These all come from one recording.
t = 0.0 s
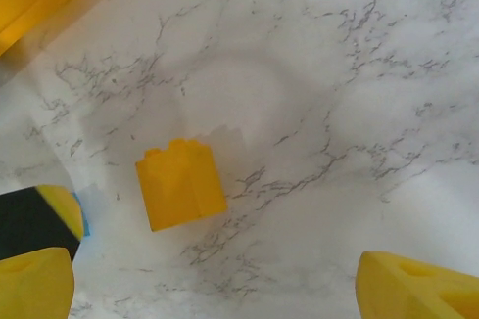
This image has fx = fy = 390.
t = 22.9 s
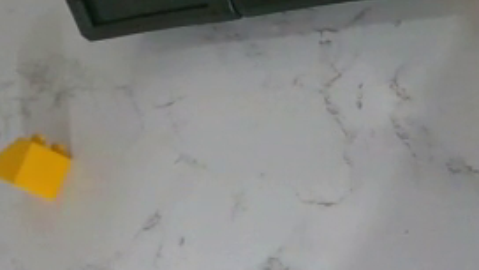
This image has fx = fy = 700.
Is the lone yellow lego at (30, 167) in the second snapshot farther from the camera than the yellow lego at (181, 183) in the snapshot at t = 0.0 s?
yes
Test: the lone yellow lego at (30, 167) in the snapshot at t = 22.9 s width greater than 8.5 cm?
no
